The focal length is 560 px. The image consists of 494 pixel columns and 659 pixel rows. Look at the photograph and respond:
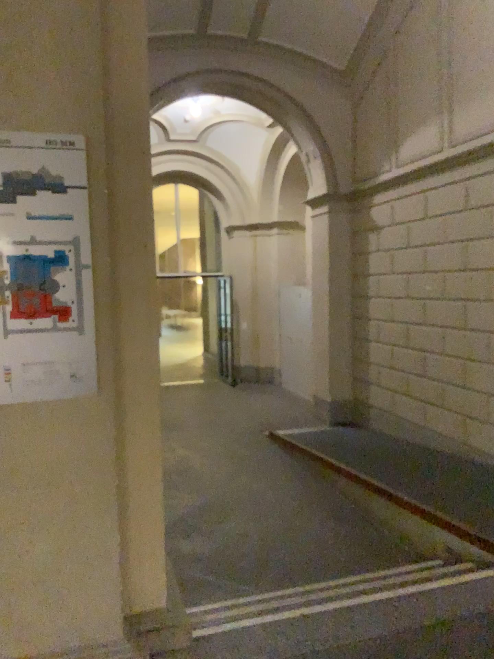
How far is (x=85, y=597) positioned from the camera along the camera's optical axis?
6.61 ft

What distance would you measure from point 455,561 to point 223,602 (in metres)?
1.49

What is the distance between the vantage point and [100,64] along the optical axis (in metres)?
1.97

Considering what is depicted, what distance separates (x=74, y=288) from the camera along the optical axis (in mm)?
1917

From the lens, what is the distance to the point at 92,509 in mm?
1998

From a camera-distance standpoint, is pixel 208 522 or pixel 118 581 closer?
pixel 118 581

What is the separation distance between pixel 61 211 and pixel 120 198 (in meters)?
0.27

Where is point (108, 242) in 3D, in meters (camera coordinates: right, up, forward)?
(-0.51, 0.31, 2.03)

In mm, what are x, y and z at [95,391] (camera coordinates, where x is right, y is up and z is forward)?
(-539, -224, 1960)

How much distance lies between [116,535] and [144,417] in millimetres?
439

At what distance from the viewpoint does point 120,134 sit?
2074 mm

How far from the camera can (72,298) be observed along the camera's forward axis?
192 cm

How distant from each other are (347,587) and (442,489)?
1669mm

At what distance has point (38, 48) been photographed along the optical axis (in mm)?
1841

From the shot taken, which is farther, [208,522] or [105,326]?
[208,522]

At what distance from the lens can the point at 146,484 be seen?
7.17 ft

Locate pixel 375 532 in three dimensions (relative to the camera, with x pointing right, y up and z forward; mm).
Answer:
(982, -1579, 4281)

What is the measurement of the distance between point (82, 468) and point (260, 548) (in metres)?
2.52

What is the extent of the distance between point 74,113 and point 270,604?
7.91ft

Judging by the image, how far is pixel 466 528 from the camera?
3473 millimetres
